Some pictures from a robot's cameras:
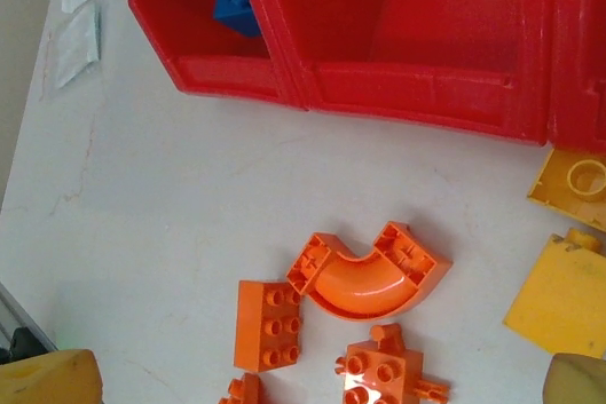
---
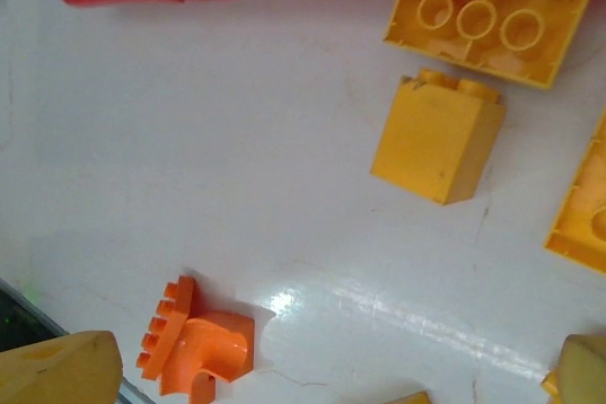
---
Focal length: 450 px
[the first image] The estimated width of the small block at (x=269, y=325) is 4 centimeters.
